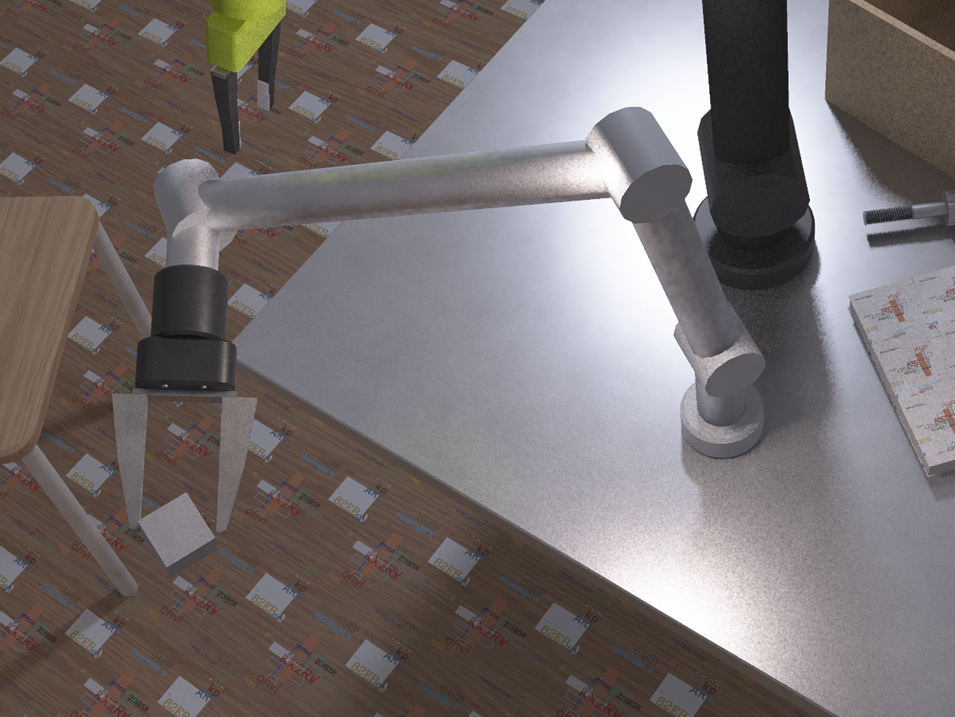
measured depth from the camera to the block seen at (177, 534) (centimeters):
139
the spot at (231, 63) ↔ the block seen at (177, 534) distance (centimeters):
42
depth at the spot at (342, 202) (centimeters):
140
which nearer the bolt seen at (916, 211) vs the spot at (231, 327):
bolt seen at (916, 211)
